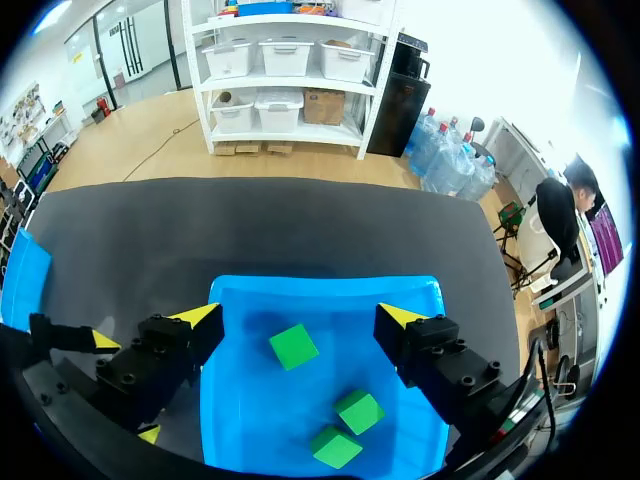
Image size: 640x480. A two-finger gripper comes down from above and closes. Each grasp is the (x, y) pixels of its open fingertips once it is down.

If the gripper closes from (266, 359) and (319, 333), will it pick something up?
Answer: No

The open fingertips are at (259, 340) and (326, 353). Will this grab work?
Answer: Yes

